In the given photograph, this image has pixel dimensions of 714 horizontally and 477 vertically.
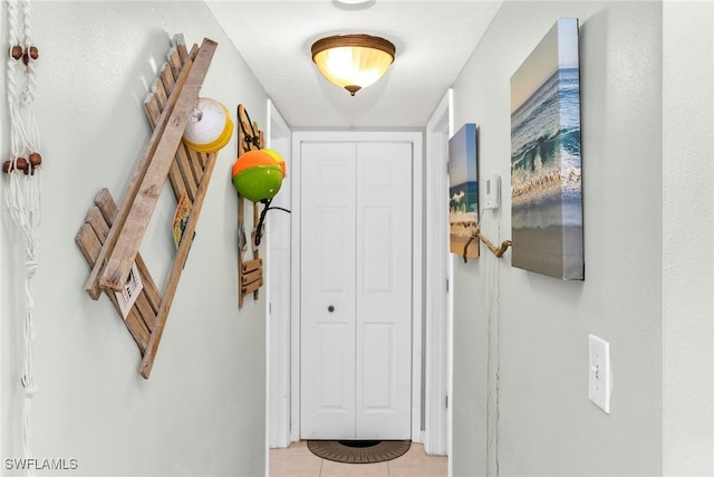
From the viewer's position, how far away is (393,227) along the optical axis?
370cm

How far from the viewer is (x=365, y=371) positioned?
3736mm

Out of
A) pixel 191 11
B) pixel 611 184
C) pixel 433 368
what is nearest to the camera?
pixel 611 184

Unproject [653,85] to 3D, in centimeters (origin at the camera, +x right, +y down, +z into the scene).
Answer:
(48, -25, 85)

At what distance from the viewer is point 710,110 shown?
2.72 ft

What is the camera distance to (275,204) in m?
3.51

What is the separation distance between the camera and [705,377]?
2.72 feet

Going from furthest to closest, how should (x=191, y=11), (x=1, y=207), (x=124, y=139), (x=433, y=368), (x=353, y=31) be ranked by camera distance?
(x=433, y=368) > (x=353, y=31) > (x=191, y=11) > (x=124, y=139) > (x=1, y=207)

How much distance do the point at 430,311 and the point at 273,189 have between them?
1.71 metres

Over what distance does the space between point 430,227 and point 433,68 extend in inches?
53.7

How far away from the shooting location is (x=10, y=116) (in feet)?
2.67

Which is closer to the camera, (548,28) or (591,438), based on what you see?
(591,438)

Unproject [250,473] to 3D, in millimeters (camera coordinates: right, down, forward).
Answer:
(-515, 1133, 2521)

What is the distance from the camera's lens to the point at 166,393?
1.47 metres

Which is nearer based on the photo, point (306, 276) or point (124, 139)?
point (124, 139)

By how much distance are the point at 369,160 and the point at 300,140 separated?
1.67ft

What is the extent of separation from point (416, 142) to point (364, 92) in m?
0.94

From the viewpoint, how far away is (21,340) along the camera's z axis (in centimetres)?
84

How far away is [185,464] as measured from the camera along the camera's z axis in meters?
1.62

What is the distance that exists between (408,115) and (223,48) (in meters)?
1.60

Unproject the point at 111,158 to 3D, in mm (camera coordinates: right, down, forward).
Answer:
(-539, -176, 1144)

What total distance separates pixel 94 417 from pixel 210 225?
2.88 feet

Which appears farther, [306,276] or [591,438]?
[306,276]
